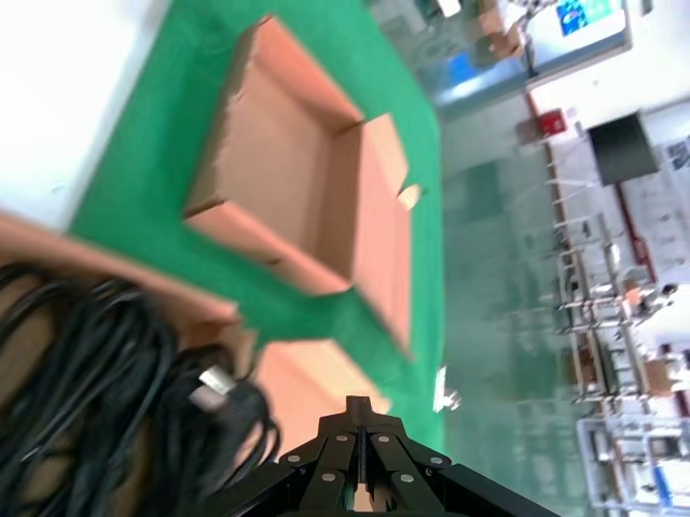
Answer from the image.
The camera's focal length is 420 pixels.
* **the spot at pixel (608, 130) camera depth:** 515.1 centimetres
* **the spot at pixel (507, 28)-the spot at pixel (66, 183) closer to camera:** The spot at pixel (66, 183)
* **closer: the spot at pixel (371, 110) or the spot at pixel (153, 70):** The spot at pixel (153, 70)
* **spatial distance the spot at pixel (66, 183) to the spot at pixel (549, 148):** 644.6 centimetres
